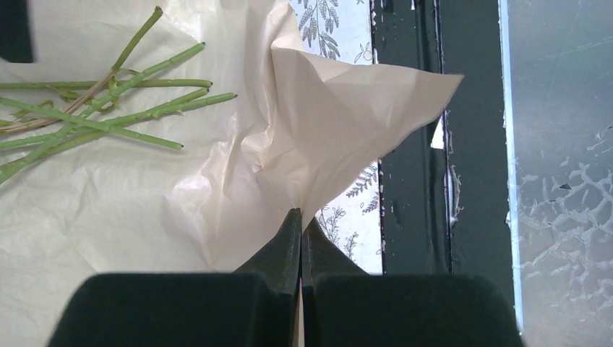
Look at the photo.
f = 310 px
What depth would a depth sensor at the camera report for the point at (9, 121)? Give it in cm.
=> 23.4
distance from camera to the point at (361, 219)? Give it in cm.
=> 26.6
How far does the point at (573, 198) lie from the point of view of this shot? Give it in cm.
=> 28.6
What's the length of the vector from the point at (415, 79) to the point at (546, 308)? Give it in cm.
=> 27.6
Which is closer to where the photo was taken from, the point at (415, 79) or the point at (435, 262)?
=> point at (415, 79)
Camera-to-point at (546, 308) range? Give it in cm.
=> 28.1
